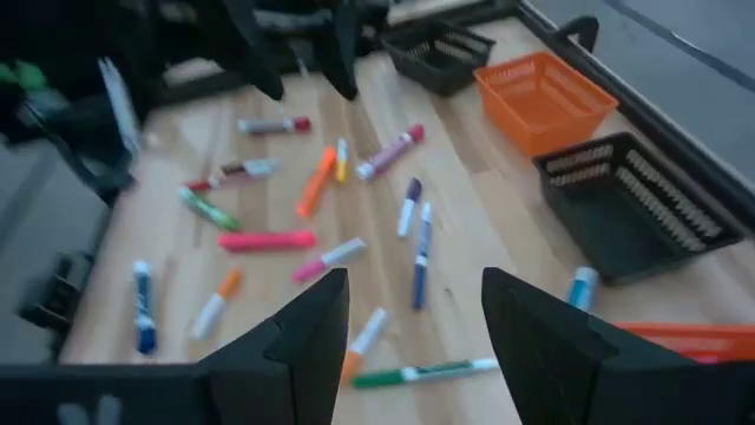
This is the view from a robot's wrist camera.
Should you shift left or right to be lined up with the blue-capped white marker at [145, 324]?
left
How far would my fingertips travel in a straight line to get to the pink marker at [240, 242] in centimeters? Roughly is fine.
roughly 39 centimetres
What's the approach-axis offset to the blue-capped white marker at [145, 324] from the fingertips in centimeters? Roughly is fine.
roughly 25 centimetres
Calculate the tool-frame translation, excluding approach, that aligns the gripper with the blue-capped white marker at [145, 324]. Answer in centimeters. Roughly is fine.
26 centimetres to the left, then 20 centimetres down
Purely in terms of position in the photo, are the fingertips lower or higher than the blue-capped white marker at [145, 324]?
higher
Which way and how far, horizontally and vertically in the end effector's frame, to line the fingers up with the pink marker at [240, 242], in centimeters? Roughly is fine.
18 centimetres to the left, then 14 centimetres down
